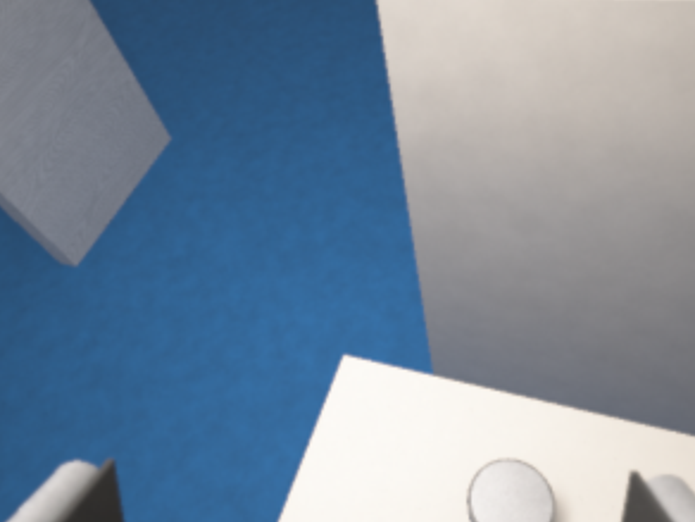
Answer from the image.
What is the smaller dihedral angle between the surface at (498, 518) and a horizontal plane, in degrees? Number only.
0
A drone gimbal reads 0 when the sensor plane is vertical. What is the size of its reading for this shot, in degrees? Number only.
51
